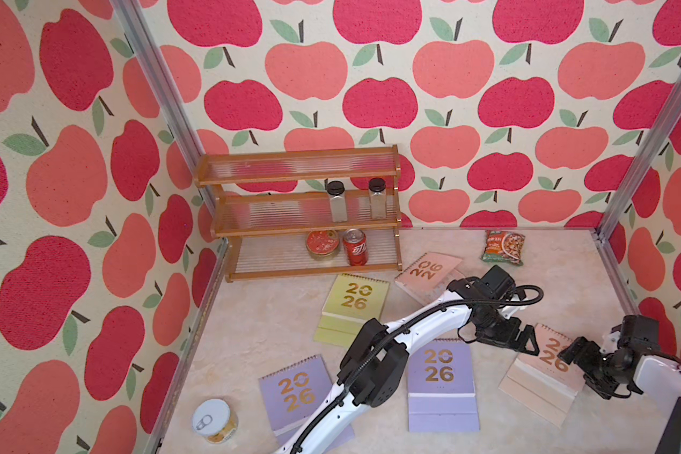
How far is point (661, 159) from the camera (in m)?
1.005
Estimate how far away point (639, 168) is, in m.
1.066
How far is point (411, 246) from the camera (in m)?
1.194
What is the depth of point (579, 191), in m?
1.164
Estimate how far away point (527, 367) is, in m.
0.923
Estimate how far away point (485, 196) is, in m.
1.185
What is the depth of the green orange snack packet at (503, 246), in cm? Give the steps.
True size ≈ 11.4 cm
Edges: (483, 244), (523, 249)
Size in the image = sqrt((523 - 483)^2 + (249 - 244)^2) = 40 px
Focal length ≈ 390 px
Distance = focal length * true size / size in the image = 390 * 11.4 / 40 = 111.2 cm
